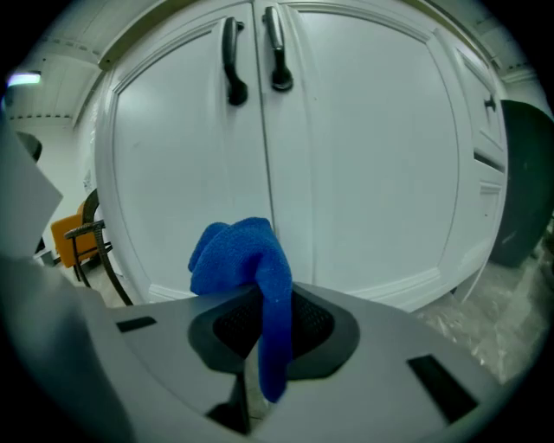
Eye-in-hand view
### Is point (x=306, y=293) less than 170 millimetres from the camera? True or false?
True.

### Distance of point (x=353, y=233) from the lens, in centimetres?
Around 11.0 centimetres.

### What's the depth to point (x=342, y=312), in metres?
Around 0.053 metres.

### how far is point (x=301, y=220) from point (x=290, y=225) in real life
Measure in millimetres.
Around 11 millimetres.

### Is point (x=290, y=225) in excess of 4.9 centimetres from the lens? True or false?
True.

